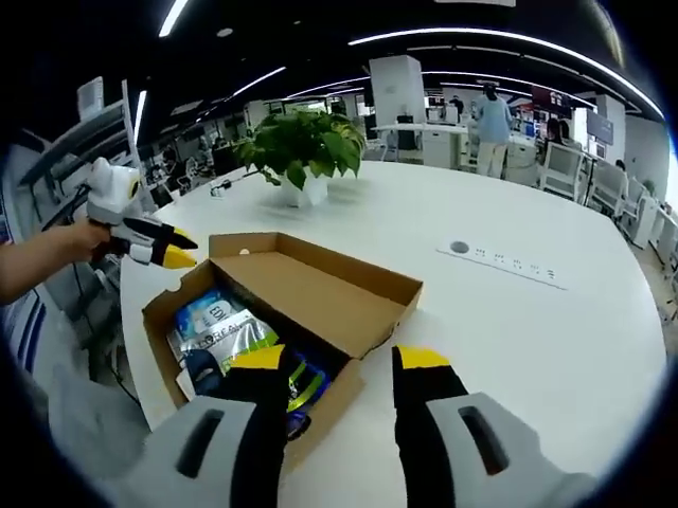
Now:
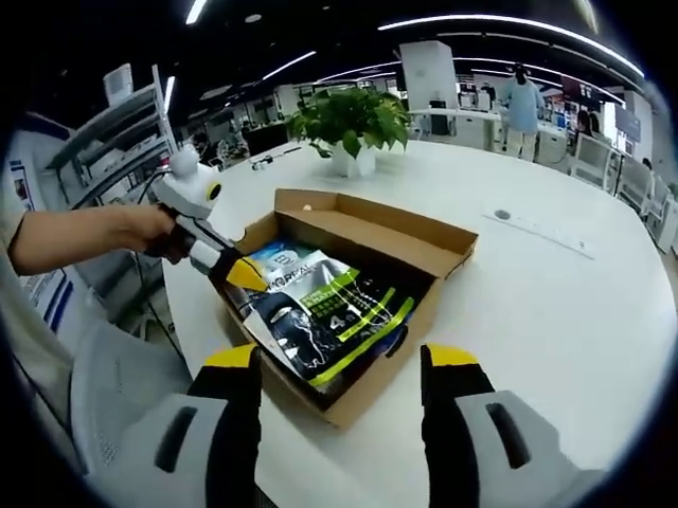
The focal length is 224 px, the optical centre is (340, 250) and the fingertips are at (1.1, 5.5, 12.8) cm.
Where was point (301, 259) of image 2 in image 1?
[231, 315]
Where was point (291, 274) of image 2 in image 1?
[220, 331]
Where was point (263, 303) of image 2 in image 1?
[192, 359]
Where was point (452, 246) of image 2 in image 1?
[394, 295]
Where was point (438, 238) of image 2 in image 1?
[378, 286]
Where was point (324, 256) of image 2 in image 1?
[251, 315]
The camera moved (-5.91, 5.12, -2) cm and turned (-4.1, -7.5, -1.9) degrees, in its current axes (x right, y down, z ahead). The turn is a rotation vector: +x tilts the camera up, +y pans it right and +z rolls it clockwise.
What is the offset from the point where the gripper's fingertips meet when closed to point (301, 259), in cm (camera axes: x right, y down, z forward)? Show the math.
Match in image 1: (231, 315)
Lens distortion: too large to triangulate
Depth ≈ 31.0 cm
Right of the camera = (x - centre x) · depth / focal length = (301 - 340) · 31.0 / 224 = -5.4 cm
Down from the camera = (y - centre y) · depth / focal length = (259 - 250) · 31.0 / 224 = 1.2 cm
From the fingertips = (right, down, depth) - fingertips = (-5.4, 1.2, 31.0) - (1.1, 5.5, 12.8) = (-6.5, -4.3, 18.2) cm
Between the fingers? no
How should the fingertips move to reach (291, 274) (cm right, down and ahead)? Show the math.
Match in image 1: (220, 331)
Lens distortion: too large to triangulate
Depth ≈ 27.5 cm
Right of the camera = (x - centre x) · depth / focal length = (291 - 340) · 27.5 / 224 = -6.0 cm
Down from the camera = (y - centre y) · depth / focal length = (274 - 250) · 27.5 / 224 = 2.9 cm
From the fingertips = (right, down, depth) - fingertips = (-6.0, 2.9, 27.5) - (1.1, 5.5, 12.8) = (-7.1, -2.6, 14.7) cm
Between the fingers? no
